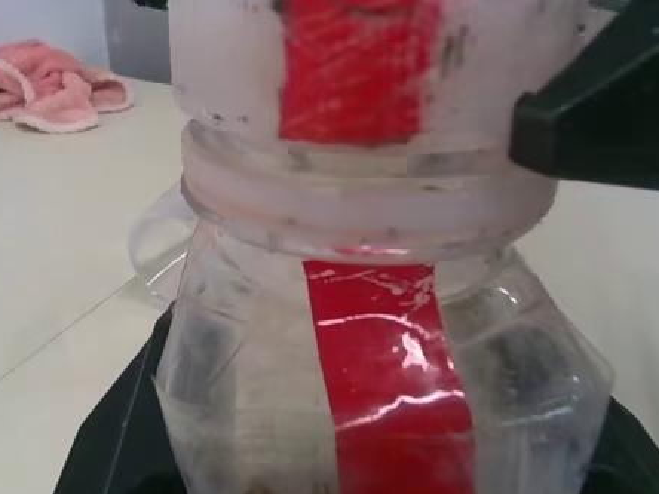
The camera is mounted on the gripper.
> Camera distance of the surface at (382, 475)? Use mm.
55 mm
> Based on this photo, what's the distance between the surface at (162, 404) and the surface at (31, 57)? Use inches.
25.5 in
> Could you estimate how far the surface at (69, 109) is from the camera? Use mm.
575 mm
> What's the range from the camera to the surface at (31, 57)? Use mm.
595 mm
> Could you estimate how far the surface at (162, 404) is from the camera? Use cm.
6.2 cm
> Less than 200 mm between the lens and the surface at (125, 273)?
no
